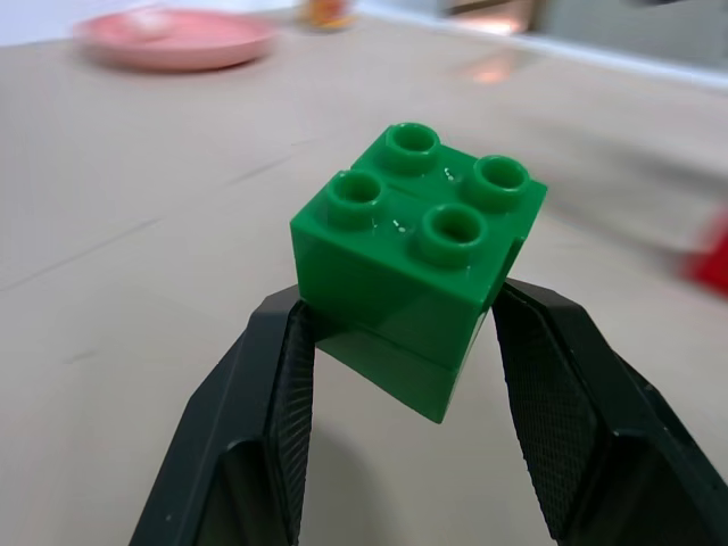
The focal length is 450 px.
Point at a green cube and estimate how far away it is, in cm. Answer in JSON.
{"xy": [407, 241], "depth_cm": 7.5}
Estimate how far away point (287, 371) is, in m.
0.070
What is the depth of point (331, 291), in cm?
8.3
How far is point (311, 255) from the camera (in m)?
0.080
